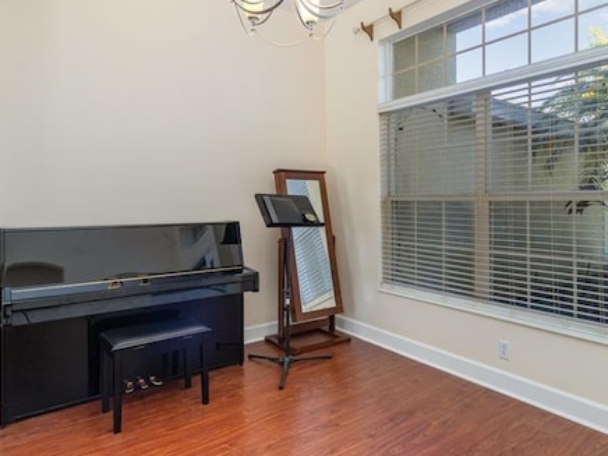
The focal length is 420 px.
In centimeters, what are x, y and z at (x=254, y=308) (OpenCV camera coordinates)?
(-44, 73, 391)

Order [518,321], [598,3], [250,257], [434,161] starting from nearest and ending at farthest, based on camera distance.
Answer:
[598,3] → [518,321] → [434,161] → [250,257]

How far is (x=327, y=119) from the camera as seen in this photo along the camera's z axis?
4229mm

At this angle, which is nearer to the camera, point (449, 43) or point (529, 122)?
point (529, 122)

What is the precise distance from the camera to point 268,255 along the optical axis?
3.97 m

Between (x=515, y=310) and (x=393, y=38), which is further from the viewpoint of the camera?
(x=393, y=38)

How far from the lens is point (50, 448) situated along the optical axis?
2.32 metres

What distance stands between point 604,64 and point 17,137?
12.0ft

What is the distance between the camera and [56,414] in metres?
2.68

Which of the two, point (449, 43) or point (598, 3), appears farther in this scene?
point (449, 43)

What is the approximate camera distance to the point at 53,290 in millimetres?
2489

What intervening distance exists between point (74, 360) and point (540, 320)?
2955 mm

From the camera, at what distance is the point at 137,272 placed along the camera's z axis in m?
2.79

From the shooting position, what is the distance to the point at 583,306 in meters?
2.44

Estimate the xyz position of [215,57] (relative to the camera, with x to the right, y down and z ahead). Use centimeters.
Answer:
(-75, -147, 359)

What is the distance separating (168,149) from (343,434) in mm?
2431

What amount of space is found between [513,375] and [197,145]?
9.59 feet

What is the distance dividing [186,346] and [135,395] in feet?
1.81

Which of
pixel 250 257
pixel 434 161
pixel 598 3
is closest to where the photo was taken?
pixel 598 3

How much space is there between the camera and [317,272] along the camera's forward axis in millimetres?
3885

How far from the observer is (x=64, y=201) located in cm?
302

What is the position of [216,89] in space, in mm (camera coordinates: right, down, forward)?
(-744, -1196, 3611)

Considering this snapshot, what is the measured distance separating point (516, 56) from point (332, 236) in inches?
84.0
